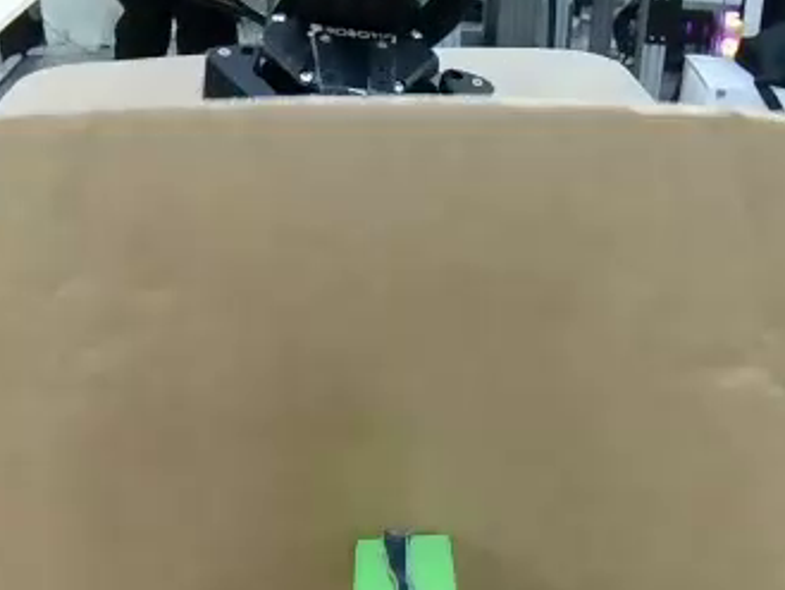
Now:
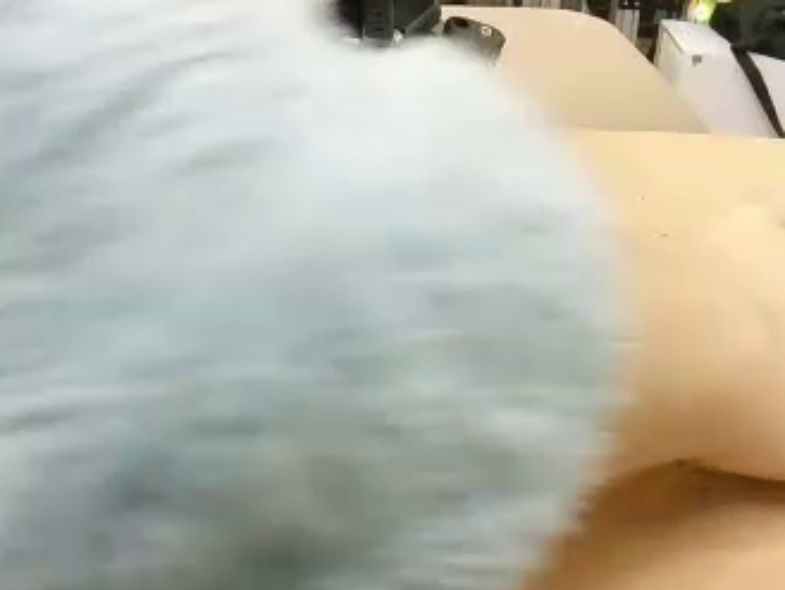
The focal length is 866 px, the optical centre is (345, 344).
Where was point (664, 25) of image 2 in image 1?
[689, 59]
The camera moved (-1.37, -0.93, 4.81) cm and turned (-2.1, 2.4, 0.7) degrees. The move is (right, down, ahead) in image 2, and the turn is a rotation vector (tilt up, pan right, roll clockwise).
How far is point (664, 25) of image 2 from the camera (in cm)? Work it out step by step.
Match in image 1: (689, 59)
Lens distortion: too large to triangulate
Depth by eye ≈ 196.2 cm
